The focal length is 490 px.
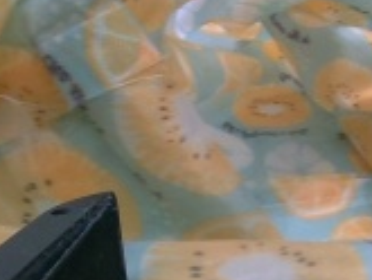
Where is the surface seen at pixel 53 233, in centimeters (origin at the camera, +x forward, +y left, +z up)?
(7.7, 1.9, -1.4)

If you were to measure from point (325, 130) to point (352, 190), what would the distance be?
43 mm

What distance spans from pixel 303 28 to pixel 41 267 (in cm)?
18.9

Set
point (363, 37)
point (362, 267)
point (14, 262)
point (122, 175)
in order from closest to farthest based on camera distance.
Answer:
point (14, 262)
point (362, 267)
point (122, 175)
point (363, 37)

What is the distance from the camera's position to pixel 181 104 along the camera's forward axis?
0.136m

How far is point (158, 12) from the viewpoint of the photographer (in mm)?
143

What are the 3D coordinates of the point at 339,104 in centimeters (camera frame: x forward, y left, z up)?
(23.9, -7.7, 1.8)

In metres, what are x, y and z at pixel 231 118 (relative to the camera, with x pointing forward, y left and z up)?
(0.267, -0.025, 0.011)

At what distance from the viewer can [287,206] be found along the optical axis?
0.755 feet

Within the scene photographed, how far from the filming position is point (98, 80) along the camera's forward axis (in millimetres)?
126

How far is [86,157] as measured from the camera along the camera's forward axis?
5.57 inches

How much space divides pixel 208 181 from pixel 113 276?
0.177 feet

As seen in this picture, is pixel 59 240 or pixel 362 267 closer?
pixel 59 240

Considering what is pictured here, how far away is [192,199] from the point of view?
13.8cm

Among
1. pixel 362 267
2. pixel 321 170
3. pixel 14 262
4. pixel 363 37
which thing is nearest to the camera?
pixel 14 262

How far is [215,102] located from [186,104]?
0.125 m

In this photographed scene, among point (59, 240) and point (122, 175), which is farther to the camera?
point (122, 175)

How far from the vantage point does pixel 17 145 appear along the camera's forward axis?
0.145 meters

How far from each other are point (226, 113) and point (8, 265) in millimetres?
204

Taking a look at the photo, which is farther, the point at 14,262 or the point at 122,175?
the point at 122,175

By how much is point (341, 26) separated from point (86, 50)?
13.7 cm

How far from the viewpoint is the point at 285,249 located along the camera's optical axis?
111mm

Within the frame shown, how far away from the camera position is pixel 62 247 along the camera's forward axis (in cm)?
7.5
